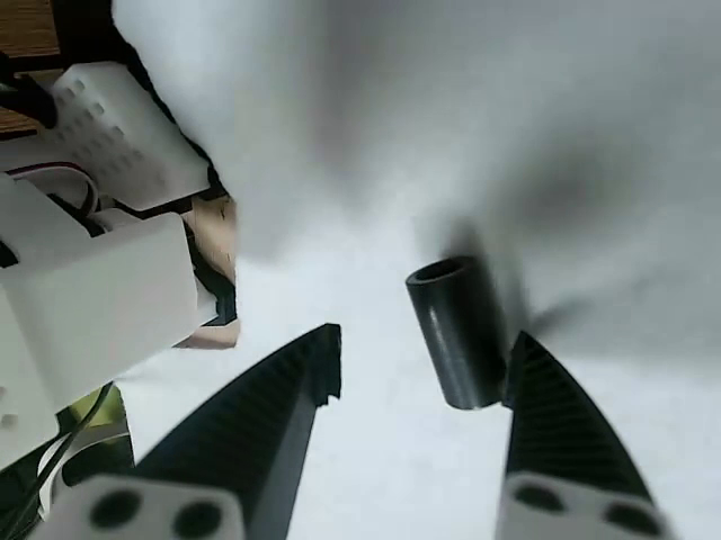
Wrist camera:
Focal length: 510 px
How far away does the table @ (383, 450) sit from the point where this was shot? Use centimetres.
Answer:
17.7 cm.
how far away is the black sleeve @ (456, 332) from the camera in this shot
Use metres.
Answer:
0.128 m.
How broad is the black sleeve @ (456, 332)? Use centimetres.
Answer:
2.0 cm.
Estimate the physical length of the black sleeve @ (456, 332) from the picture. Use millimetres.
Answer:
39 mm.
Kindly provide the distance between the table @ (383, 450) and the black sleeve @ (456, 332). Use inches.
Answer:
2.8 in.
